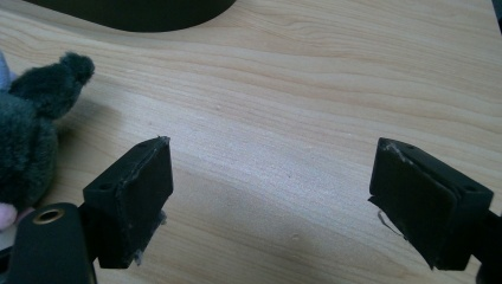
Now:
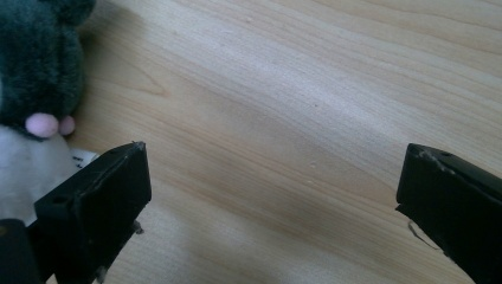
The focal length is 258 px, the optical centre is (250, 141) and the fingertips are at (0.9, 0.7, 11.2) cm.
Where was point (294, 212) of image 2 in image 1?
out of view
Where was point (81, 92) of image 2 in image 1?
[49, 182]
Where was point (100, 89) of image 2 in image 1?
[70, 179]
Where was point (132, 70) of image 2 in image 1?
[106, 158]
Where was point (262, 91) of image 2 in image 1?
[235, 168]
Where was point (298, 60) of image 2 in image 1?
[267, 137]
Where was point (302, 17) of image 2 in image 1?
[265, 102]
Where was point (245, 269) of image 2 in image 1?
out of view
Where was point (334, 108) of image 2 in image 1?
[307, 177]
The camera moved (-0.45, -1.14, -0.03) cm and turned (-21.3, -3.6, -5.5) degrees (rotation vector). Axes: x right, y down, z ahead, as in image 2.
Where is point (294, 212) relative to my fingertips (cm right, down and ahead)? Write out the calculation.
Match in image 1: out of view, so can't triangulate
Depth by eye ~ 13.1 cm
Right of the camera = (x - centre x) * depth / focal length = (294 - 250) * 13.1 / 258 = 2.2 cm
Down from the camera = (y - centre y) * depth / focal length = (212 - 141) * 13.1 / 258 = 3.6 cm
Offset = (right, down, depth) - fingertips = (2.2, 3.6, 13.1) - (0.9, 0.7, 11.2) = (1.3, 2.9, 1.9) cm
If I closed now, would that point be between the fingertips? no
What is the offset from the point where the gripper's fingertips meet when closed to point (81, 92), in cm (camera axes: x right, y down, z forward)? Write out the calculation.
Match in image 1: (49, 182)
Lens distortion: small
With the camera's turn undone = (49, 182) rotated by (21.3, 3.6, 5.5) degrees = (71, 67)
Parallax in y = 67 - 92 = -25 px
Pixels from centre = 67 - 141 = -74 px
Depth = (focal length * move down - pixels from centre * move ahead) / parallax = (258 * (-1.14) - (-74) * (-0.03)) / (-25) = (-294.12 - 2.22) / (-25) = -296.34 / (-25) = 11.9 cm
Right of the camera = (x - centre x) * depth / focal length = (81 - 250) * 11.9 / 258 = -7.8 cm
Down from the camera = (y - centre y) * depth / focal length = (92 - 141) * 11.9 / 258 = -2.3 cm
Offset = (right, down, depth) - fingertips = (-7.8, -2.3, 11.9) - (0.9, 0.7, 11.2) = (-8.7, -3.0, 0.7) cm
If I closed now, would that point be between the fingertips? no
